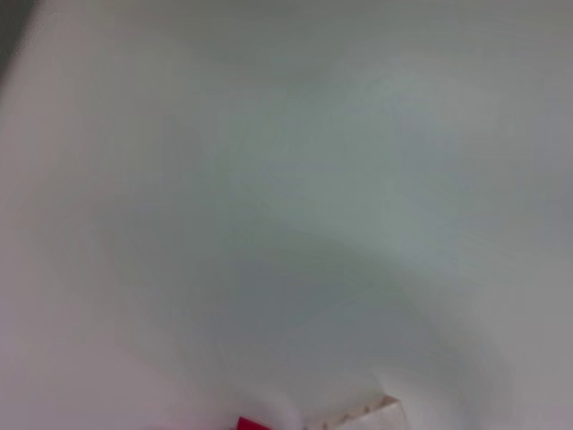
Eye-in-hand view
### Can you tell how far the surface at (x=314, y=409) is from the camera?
I'd estimate 19.1 centimetres.

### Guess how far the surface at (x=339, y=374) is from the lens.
It's roughly 19.5 centimetres from the lens.

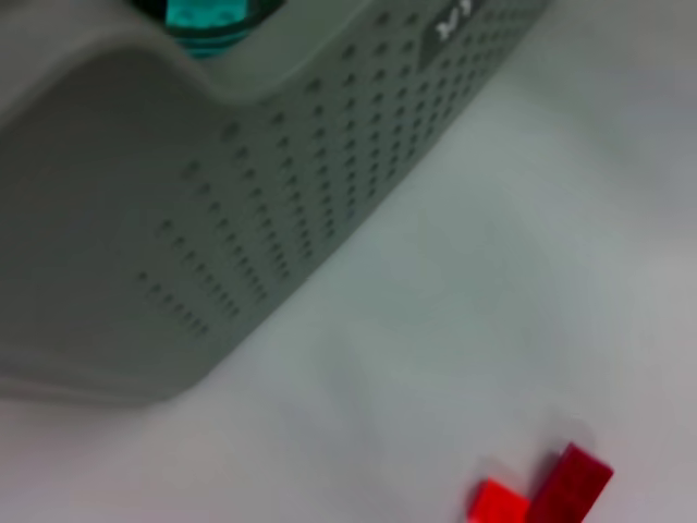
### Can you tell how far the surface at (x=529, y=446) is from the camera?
I'd estimate 24.1 centimetres.

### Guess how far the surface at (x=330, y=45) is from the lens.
It's roughly 12.6 centimetres from the lens.

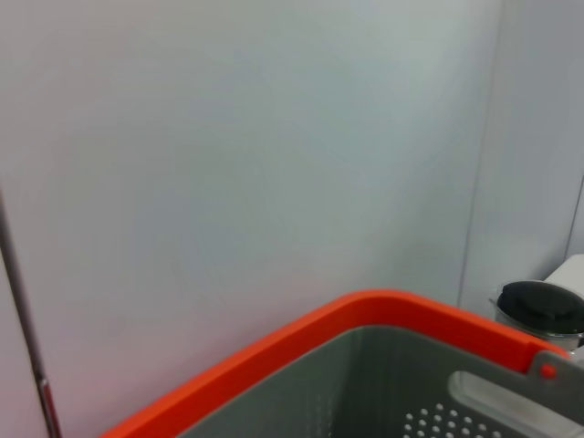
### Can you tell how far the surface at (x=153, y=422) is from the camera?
I'd estimate 28.1 centimetres.

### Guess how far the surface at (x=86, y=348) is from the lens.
It's roughly 27.2 centimetres from the lens.

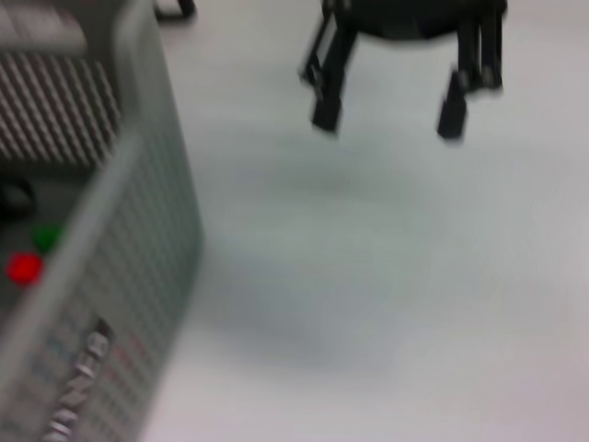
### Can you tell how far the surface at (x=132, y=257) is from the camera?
I'd estimate 25.3 centimetres.

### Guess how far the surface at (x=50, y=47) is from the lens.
It's roughly 32.8 centimetres from the lens.

